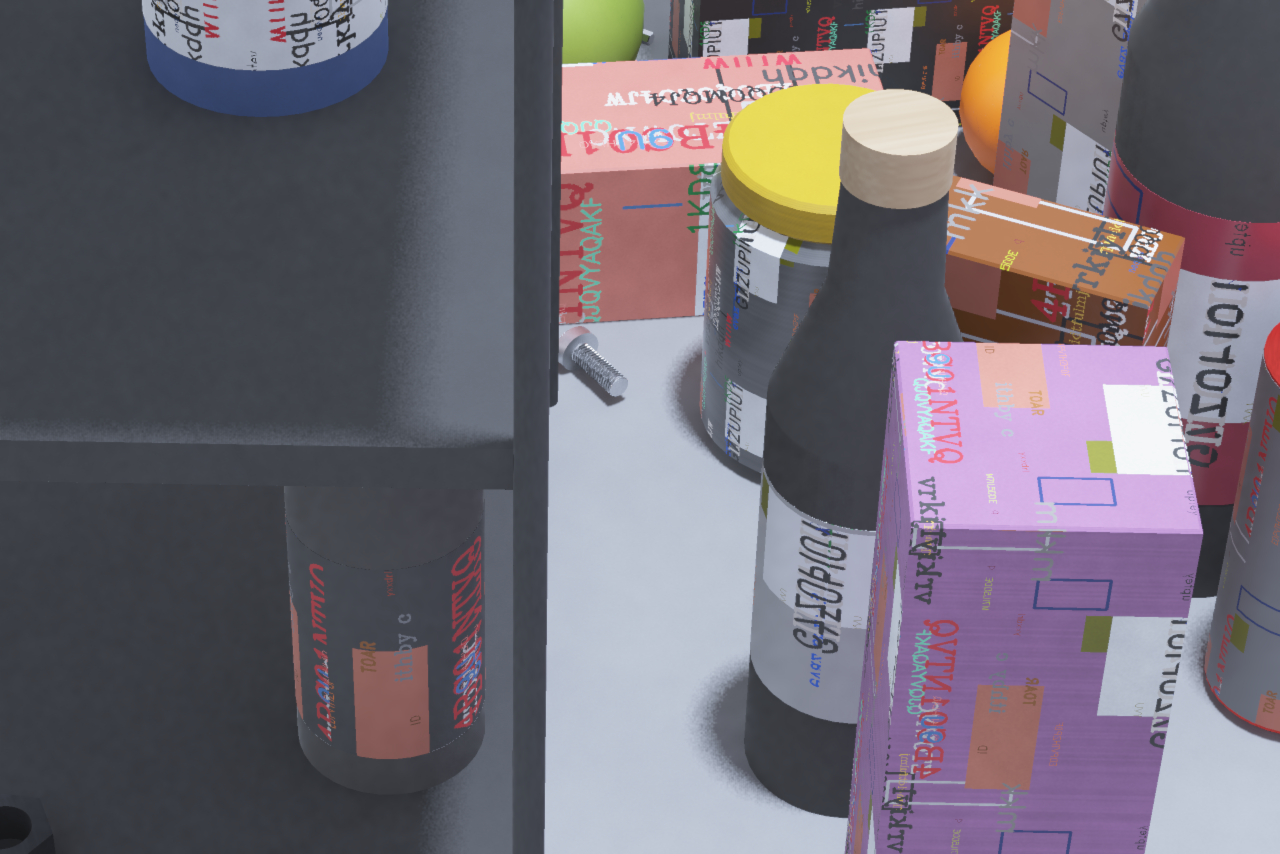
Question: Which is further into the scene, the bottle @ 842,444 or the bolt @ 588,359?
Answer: bolt

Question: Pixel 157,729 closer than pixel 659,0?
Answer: yes

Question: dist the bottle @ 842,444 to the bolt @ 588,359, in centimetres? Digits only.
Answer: 24.8

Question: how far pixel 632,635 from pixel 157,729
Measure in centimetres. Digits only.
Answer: 15.4

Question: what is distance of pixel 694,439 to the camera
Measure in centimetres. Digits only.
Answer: 111.1

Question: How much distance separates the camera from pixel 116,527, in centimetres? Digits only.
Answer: 105.0

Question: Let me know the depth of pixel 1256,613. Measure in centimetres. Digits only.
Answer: 98.3

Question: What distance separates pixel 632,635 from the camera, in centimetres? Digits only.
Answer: 103.7

